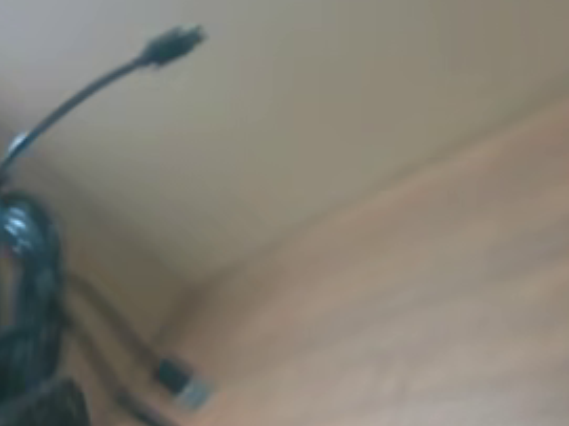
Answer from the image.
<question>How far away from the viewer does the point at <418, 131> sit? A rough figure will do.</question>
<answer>30 in</answer>
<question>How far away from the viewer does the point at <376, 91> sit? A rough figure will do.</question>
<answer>30 in</answer>
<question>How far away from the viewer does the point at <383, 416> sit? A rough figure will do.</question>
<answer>21 in</answer>
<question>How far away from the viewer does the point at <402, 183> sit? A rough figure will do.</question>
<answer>32 in</answer>
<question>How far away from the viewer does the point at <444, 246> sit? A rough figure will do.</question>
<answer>25 in</answer>
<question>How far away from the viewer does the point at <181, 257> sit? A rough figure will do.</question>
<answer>45 in</answer>
